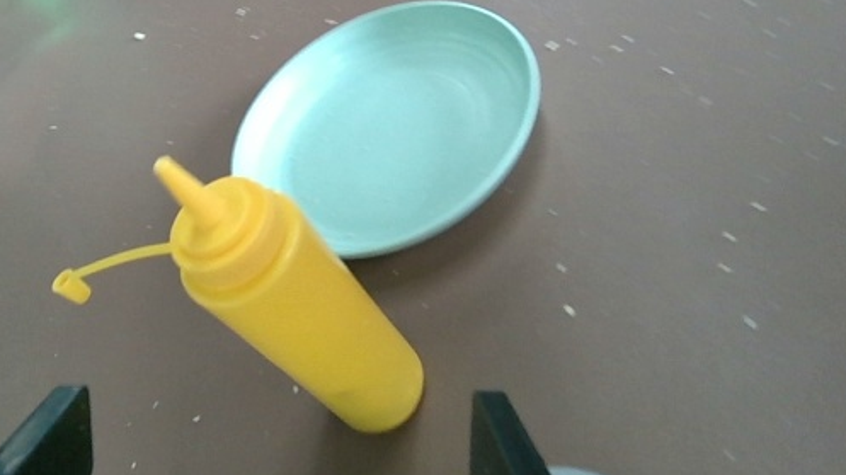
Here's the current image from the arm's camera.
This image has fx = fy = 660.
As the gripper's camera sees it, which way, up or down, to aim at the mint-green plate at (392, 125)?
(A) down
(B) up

(B)

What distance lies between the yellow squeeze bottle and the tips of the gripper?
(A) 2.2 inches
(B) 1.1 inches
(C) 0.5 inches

(A)

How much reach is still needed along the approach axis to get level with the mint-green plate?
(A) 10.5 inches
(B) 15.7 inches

(A)

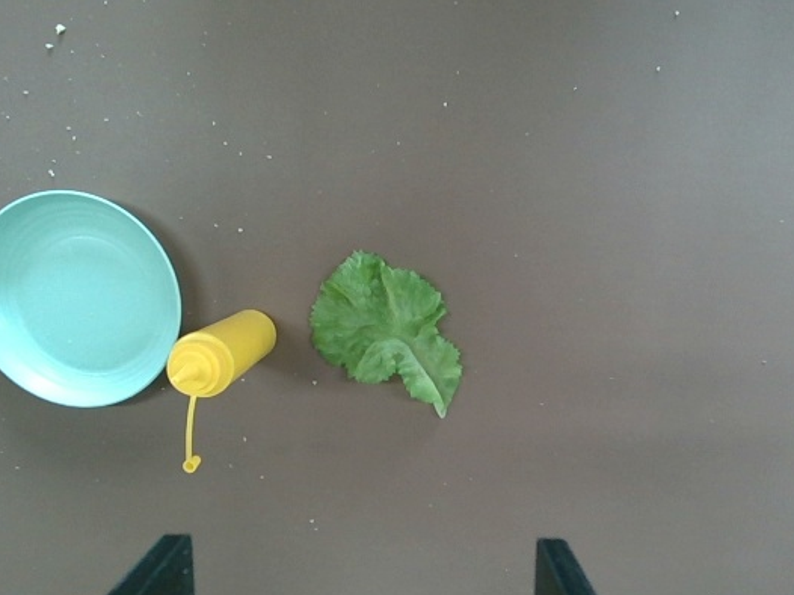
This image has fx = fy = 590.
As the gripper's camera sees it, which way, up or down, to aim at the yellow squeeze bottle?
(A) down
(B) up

(B)

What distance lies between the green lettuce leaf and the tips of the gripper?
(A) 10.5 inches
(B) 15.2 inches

(B)

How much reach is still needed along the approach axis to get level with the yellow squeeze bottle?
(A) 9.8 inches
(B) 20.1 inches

(A)

